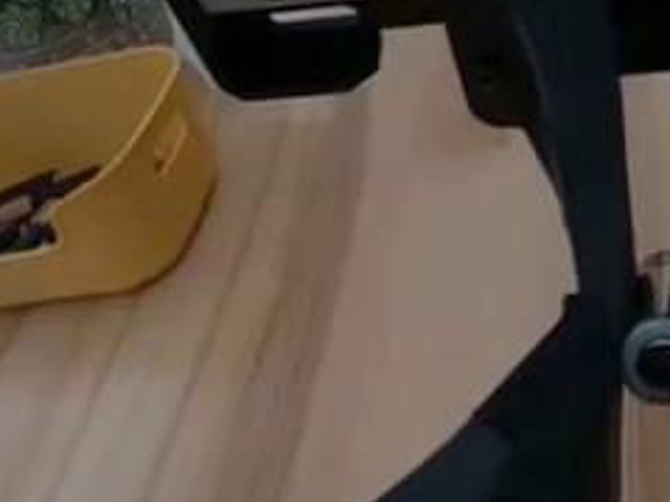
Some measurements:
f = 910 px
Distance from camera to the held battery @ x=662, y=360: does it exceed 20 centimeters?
No.
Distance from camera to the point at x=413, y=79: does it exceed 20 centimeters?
Yes.
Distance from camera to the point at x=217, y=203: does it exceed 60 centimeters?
No.
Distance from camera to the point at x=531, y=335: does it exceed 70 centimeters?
No.
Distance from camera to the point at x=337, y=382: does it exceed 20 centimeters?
Yes.
